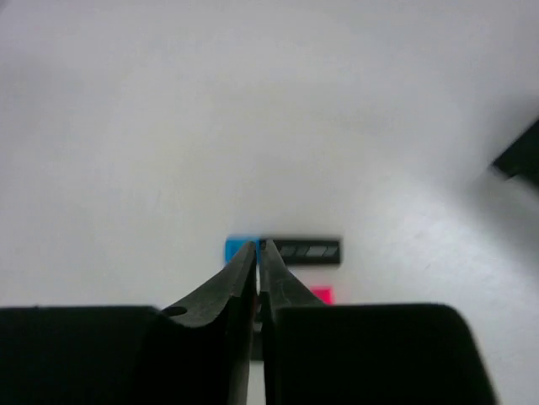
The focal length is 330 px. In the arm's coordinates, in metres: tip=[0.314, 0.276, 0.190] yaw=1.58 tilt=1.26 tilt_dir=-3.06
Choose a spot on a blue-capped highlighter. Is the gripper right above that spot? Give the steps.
Blue-capped highlighter: at (290, 251)
Spot straight below the gripper: (307, 291)
Gap right in the picture: about -0.011 m
Gap up in the picture: about 0.032 m
Picture right, in the arm's axes = (cos(yaw), sin(yaw)) = (cos(1.58), sin(1.58)) = (-0.009, 1.000)
Picture up, in the arm's axes = (-sin(yaw), cos(yaw)) = (-1.000, -0.009)
Move = gap right * picture right + gap up * picture up = -0.011 * (-0.009, 1.000) + 0.032 * (-1.000, -0.009) = (-0.032, -0.011) m
Goal = tip + move = (0.314, 0.276) + (-0.032, -0.011) = (0.282, 0.265) m
Length of the move = sqrt((-0.032)^2 + (-0.011)^2) = 0.034 m
Lined up (within 0.02 m)? 0.034 >= 0.02, so no
